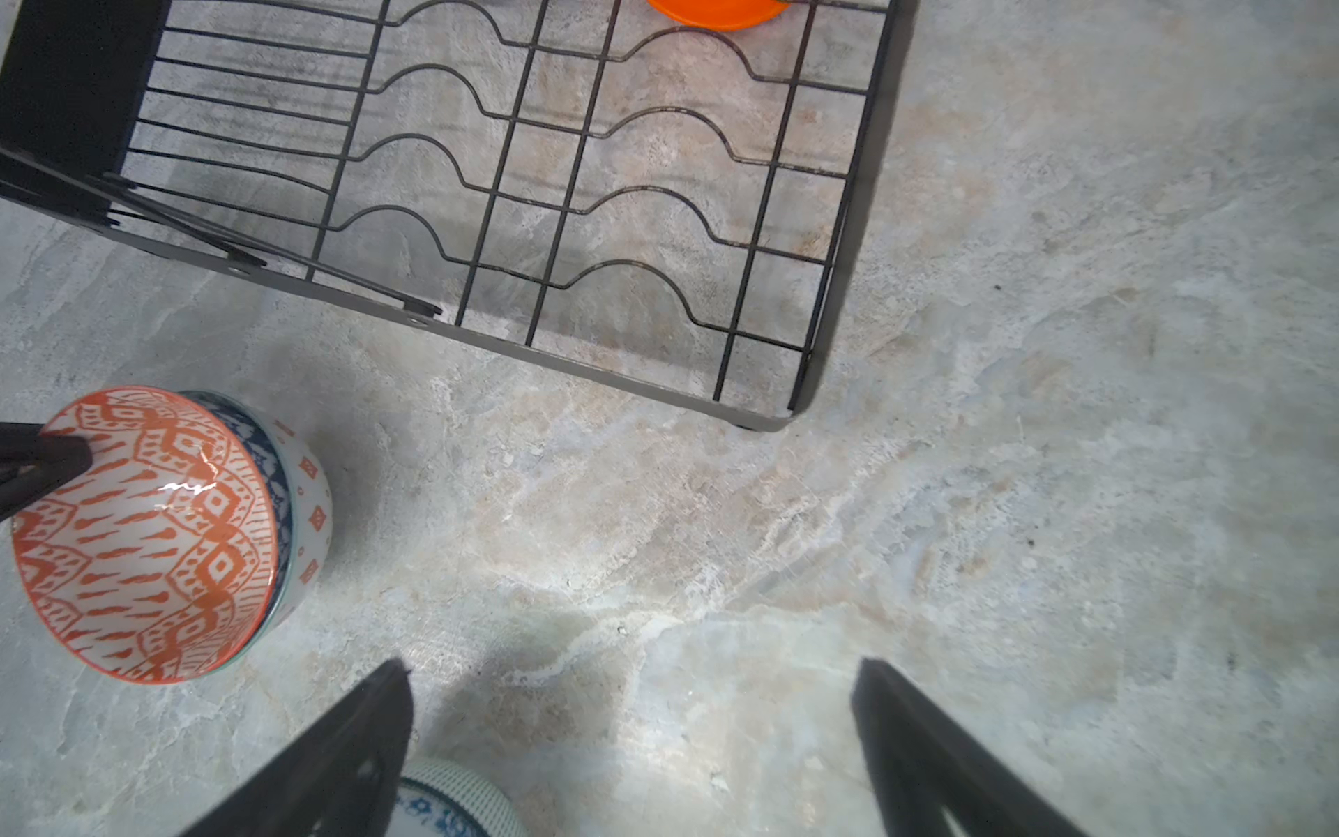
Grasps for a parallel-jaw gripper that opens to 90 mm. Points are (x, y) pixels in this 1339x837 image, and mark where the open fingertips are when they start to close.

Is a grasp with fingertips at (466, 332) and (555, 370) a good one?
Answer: Yes

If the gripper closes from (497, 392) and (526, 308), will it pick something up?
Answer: Yes

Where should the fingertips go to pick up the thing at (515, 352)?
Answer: [[501, 379], [517, 321]]

